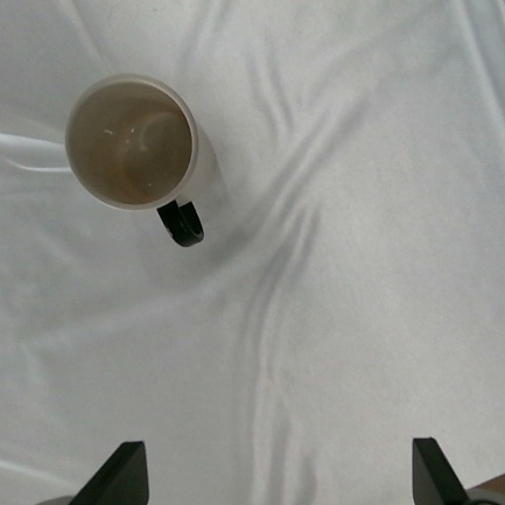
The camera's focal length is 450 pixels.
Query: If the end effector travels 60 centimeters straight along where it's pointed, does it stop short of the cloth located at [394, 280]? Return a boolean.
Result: False
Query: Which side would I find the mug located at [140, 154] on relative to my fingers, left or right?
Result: Left
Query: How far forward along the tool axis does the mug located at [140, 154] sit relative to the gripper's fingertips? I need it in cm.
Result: 25.2 centimeters
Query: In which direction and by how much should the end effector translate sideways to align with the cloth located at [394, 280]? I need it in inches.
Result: 3.6 inches to the right
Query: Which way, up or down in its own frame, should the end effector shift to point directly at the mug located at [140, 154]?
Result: Up
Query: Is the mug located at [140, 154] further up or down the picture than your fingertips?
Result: Up
